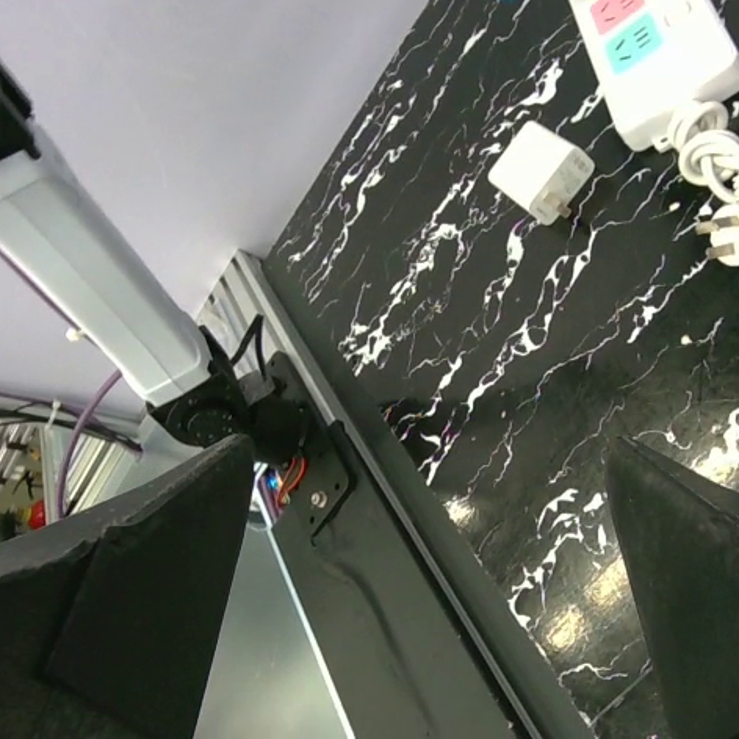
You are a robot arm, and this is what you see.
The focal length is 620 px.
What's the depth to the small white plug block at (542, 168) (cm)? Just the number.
42.8
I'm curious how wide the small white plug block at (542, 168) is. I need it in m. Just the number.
0.063
